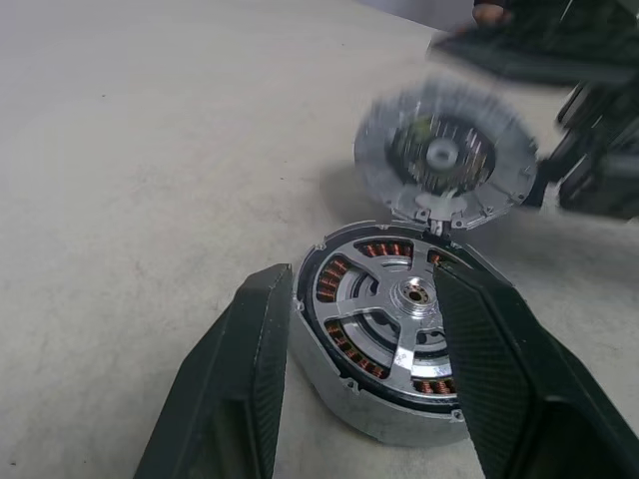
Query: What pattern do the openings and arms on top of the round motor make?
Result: Spokes around a central hub
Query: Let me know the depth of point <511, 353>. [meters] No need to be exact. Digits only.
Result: 0.06
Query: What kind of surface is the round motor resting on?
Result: A plain, light beige surface
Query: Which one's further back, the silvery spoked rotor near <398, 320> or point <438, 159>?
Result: point <438, 159>
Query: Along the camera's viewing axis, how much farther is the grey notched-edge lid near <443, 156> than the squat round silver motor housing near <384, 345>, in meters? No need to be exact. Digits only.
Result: 0.05
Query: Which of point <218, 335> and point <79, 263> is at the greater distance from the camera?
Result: point <79, 263>
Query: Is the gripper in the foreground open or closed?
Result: The gripper is open, with its two black fingers apart.
